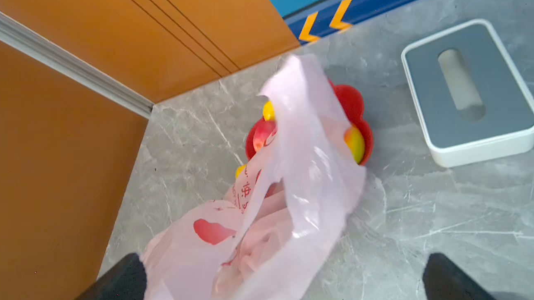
Quick question, how long is the tissue box? I need it in m.
0.19 metres

For the tissue box and the red scalloped dish, which is farther from the camera?
the red scalloped dish

Say how far the tissue box at [466, 93] is from the red scalloped dish at [351, 99]. I need it in m.
0.17 metres

